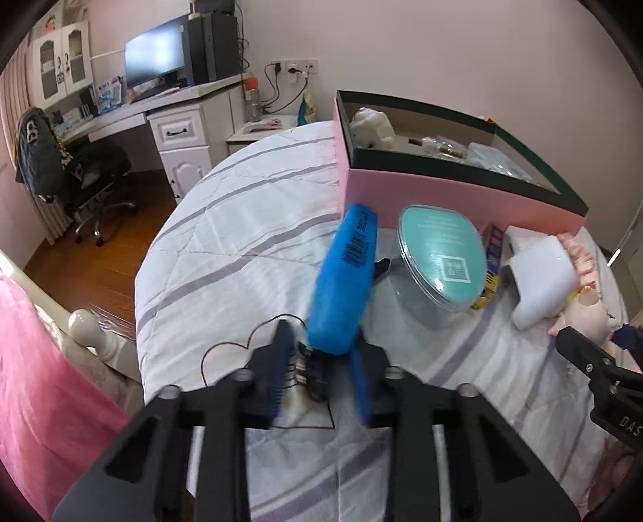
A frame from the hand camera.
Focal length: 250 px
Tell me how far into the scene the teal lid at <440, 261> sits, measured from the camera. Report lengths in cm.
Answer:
11.1 cm
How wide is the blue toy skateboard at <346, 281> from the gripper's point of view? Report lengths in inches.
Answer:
1.0 in
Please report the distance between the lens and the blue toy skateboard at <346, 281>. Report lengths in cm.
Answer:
10.8 cm
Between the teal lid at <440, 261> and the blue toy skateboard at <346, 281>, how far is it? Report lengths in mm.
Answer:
49 mm
